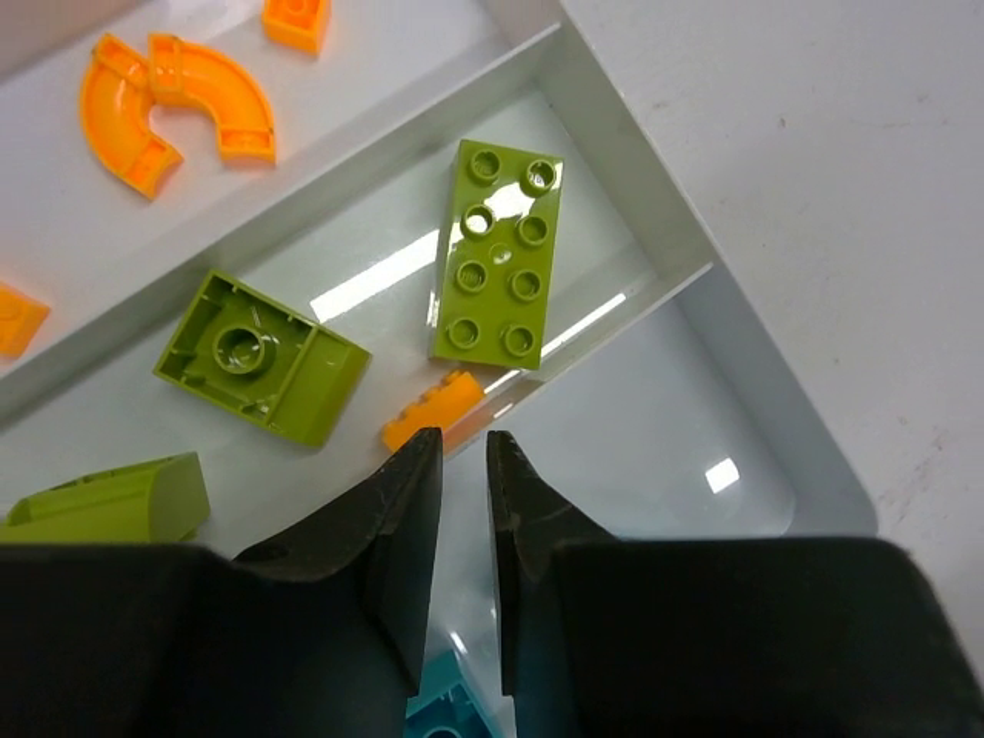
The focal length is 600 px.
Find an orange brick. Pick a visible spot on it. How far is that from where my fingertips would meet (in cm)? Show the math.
Where the fingertips would meet: at (471, 443), depth ≈ 14.9 cm
Orange brick: at (442, 406), depth ≈ 17.5 cm
Forward = object depth − fingertip depth = 17.5 − 14.9 = 2.6 cm
Right of the fingertips ≈ -1.0 cm
Down from the fingertips ≈ -0.8 cm
Total distance = √(forward² + right² + down²) = √(2.6² + (-1.0)² + (-0.8)²) = 2.9 cm
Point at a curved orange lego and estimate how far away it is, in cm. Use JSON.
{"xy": [192, 76], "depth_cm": 16.8}
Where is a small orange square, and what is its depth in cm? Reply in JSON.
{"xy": [22, 314], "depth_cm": 16.2}
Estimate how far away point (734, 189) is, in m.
0.21
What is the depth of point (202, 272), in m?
0.16
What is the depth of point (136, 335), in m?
0.17
